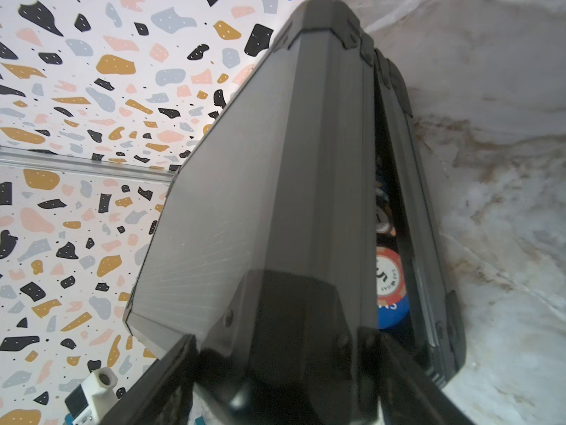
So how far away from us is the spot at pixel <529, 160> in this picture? 13.8cm
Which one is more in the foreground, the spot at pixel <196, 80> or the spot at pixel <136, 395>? The spot at pixel <136, 395>
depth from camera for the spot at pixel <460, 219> 16.3cm
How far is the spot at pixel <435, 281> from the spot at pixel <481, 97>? 11.9cm
